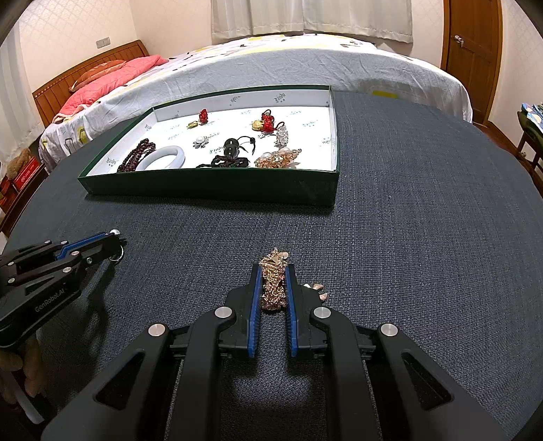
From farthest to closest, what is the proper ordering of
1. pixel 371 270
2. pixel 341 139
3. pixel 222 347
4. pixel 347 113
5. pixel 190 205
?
pixel 347 113, pixel 341 139, pixel 190 205, pixel 371 270, pixel 222 347

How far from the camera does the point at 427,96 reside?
0.361m

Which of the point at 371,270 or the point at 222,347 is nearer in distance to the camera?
the point at 222,347

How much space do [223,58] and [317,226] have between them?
0.529m

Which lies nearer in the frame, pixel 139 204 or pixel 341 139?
pixel 139 204

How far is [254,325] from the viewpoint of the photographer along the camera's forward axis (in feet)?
0.248

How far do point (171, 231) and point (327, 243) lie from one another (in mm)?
125

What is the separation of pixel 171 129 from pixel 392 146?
33.0 cm

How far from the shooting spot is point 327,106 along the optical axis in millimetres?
282

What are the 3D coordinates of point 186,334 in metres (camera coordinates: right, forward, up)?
(-0.033, 0.071, -0.045)

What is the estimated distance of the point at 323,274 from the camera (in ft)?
0.428

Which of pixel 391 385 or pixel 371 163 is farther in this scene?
pixel 371 163

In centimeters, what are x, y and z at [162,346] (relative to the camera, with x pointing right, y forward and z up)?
(-3.7, 5.8, -4.3)

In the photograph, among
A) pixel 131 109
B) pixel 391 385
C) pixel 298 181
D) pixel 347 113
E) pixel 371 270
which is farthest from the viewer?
pixel 131 109

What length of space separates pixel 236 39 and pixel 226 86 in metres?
1.477

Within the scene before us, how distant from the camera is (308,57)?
0.385m

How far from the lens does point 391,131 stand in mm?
241

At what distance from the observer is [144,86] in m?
0.496

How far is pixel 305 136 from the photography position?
23.2cm

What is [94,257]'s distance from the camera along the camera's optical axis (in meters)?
0.124

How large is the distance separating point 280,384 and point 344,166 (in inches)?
7.39

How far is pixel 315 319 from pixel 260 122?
0.804 ft

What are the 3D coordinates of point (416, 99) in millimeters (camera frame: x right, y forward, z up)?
(351, 376, 293)
